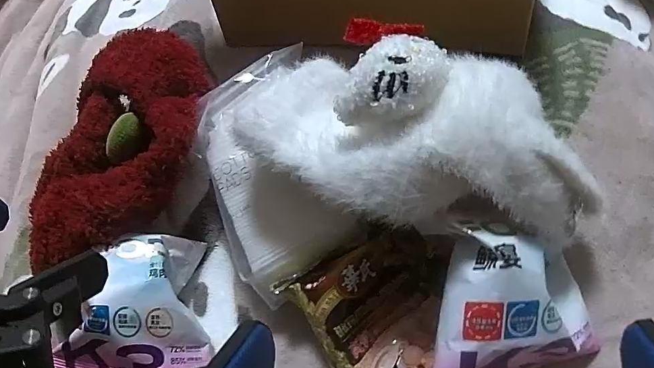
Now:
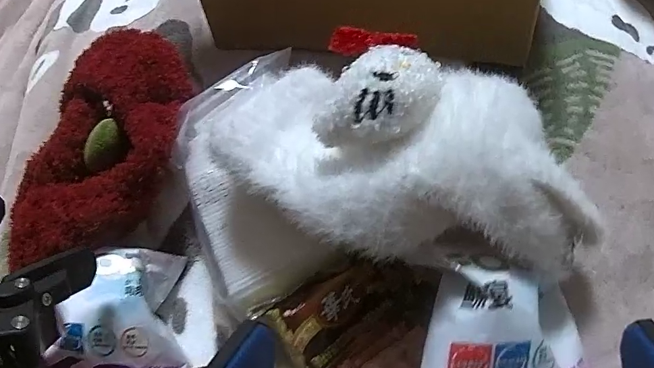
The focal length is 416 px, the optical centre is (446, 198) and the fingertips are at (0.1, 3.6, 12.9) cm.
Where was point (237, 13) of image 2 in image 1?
[247, 12]
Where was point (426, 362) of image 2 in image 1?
[443, 324]
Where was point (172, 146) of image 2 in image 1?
[192, 137]
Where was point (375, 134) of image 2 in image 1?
[392, 111]
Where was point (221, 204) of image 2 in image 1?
[243, 187]
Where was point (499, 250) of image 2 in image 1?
[507, 215]
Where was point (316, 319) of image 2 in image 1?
[337, 289]
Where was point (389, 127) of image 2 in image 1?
[405, 105]
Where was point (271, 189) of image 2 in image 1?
[295, 167]
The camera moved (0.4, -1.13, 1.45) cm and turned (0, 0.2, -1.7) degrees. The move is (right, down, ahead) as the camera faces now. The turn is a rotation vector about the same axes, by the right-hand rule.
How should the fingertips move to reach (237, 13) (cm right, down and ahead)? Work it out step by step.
Match in image 1: (247, 12)
Lens distortion: too large to triangulate
Estimated depth ≈ 23.7 cm
Right of the camera ≈ -14.2 cm
Down from the camera ≈ -12.6 cm
Offset = (right, down, depth) − fingertips = (-14.2, -12.6, 23.7) − (0.1, 3.6, 12.9) = (-14.3, -16.2, 10.8) cm
Between the fingers? no
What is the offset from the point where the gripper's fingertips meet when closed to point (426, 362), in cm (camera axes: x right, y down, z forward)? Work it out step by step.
Match in image 1: (443, 324)
Lens distortion: too large to triangulate
Estimated depth ≈ 14.5 cm
Right of the camera ≈ -0.7 cm
Down from the camera ≈ 6.1 cm
Offset = (right, down, depth) − fingertips = (-0.7, 6.1, 14.5) − (0.1, 3.6, 12.9) = (-0.8, 2.5, 1.6) cm
Between the fingers? no
